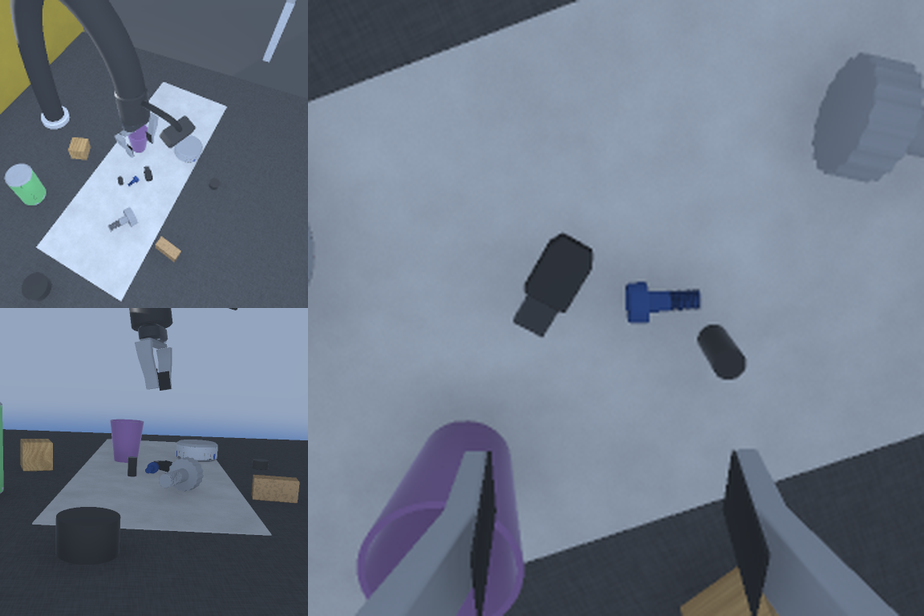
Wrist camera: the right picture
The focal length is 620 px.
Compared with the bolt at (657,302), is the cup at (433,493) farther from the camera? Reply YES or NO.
NO
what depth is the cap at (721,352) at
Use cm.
28 cm
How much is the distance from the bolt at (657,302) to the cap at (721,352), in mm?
36 mm
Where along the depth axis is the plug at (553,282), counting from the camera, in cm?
27 cm
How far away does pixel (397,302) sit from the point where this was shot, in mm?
286 mm
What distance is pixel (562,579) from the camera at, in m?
0.35 m
